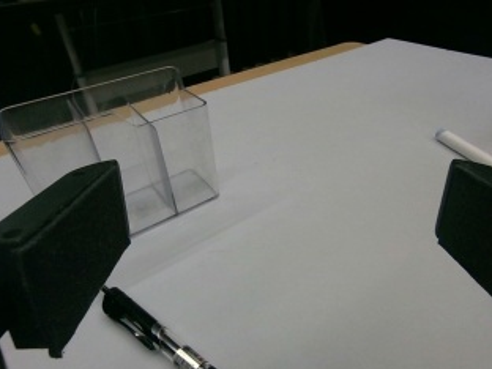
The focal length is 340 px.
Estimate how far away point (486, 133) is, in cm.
36.1
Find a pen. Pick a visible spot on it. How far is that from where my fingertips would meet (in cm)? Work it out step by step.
Where the fingertips would meet: pixel (289, 195), depth ≈ 11.2 cm
Pen: pixel (122, 309), depth ≈ 20.7 cm
Ahead = object depth - fingertip depth = 20.7 - 11.2 = 9.5 cm
Right of the fingertips ≈ -9.3 cm
Down from the fingertips ≈ 7.1 cm
Distance = √(ahead² + right² + down²) = √(9.5² + (-9.3)² + 7.1²) = 15.1 cm
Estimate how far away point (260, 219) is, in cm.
27.6
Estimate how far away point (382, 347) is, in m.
0.186
